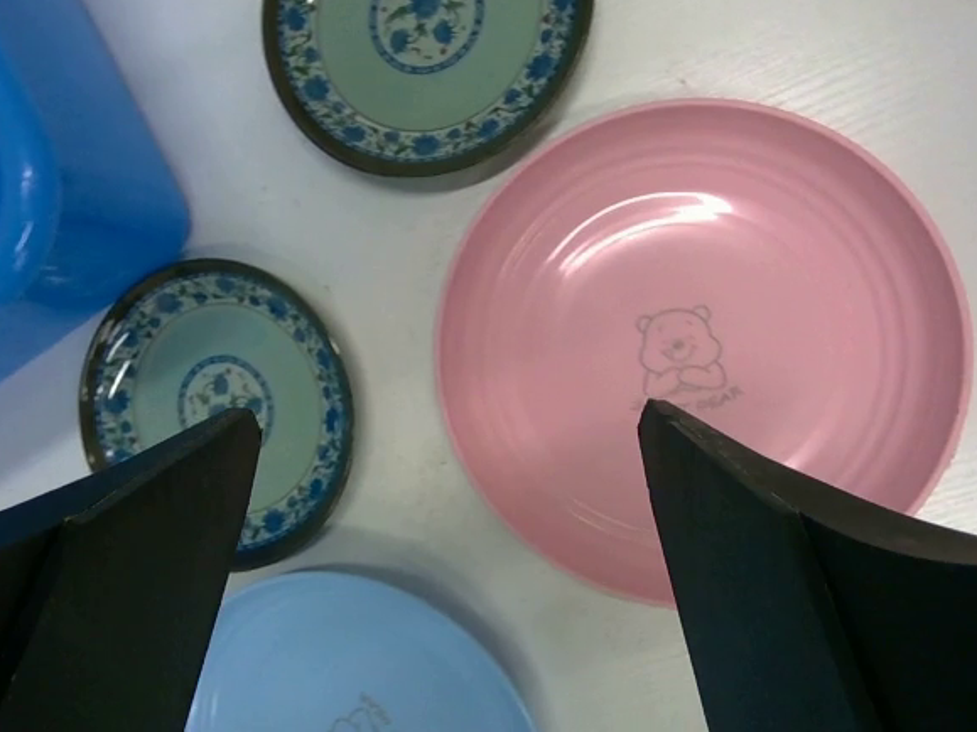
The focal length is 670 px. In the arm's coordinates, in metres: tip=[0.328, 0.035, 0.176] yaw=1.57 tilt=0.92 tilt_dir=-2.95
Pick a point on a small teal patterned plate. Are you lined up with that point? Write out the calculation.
Small teal patterned plate: pixel (210, 336)
Going straight down, the gripper lands at: (542, 383)
Offset right in the picture ≈ -0.163 m
Offset up in the picture ≈ 0.023 m
Picture right, in the arm's axes = (cos(yaw), sin(yaw)) = (cos(1.57), sin(1.57)) = (0.001, 1.000)
Picture up, in the arm's axes = (-sin(yaw), cos(yaw)) = (-1.000, 0.001)
Move = offset right × picture right + offset up × picture up = -0.163 × (0.001, 1.000) + 0.023 × (-1.000, 0.001) = (-0.023, -0.163) m
Target = tip + move = (0.328, 0.035) + (-0.023, -0.163) = (0.305, -0.128) m
Distance to move = √((-0.023)² + (-0.163)²) = 0.165 m
Lined up (within 0.02 m)? 0.165 ≥ 0.02, so no
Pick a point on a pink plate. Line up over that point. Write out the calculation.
Pink plate: pixel (716, 258)
Going straight down, the gripper lands at: (542, 383)
Offset right in the picture ≈ 0.073 m
Offset up in the picture ≈ 0.052 m
Picture right, in the arm's axes = (cos(yaw), sin(yaw)) = (cos(1.57), sin(1.57)) = (0.001, 1.000)
Picture up, in the arm's axes = (-sin(yaw), cos(yaw)) = (-1.000, 0.001)
Move = offset right × picture right + offset up × picture up = 0.073 × (0.001, 1.000) + 0.052 × (-1.000, 0.001) = (-0.052, 0.073) m
Target = tip + move = (0.328, 0.035) + (-0.052, 0.073) = (0.276, 0.108) m
Distance to move = √((-0.052)² + 0.073²) = 0.090 m
Lined up before moving (within 0.02 m)? 0.090 ≥ 0.02, so no
